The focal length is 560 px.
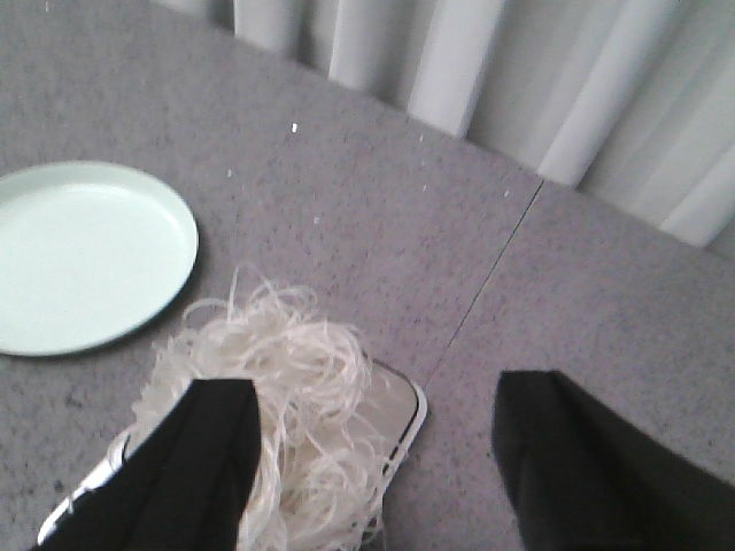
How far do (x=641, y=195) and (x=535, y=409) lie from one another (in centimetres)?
55.0

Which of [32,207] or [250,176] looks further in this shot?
[250,176]

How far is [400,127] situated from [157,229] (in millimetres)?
275

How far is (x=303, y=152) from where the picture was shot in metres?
0.550

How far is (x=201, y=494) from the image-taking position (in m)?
0.077

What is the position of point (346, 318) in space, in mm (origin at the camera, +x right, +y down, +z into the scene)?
(-14, 44, 441)

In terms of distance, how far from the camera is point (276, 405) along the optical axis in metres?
0.284

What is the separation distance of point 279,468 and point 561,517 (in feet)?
0.716

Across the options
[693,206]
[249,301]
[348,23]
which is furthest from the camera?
[348,23]

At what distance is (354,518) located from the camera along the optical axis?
28.5 centimetres

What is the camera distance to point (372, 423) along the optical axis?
13.99 inches

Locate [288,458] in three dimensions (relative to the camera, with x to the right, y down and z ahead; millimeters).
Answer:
(-37, 98, 282)

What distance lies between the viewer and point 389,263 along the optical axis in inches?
19.00

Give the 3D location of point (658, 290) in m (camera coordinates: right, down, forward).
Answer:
(0.266, 0.026, 0.514)

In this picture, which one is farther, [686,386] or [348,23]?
[348,23]

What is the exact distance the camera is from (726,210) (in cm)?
53.0

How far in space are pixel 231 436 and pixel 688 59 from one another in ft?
1.758

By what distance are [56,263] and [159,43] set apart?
1.013ft

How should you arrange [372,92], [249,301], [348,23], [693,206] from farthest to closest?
[372,92] > [348,23] > [693,206] > [249,301]

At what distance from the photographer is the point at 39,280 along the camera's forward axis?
417 mm

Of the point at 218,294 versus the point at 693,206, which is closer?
the point at 218,294

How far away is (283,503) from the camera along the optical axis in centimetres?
27.1

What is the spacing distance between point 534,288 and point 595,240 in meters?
0.099
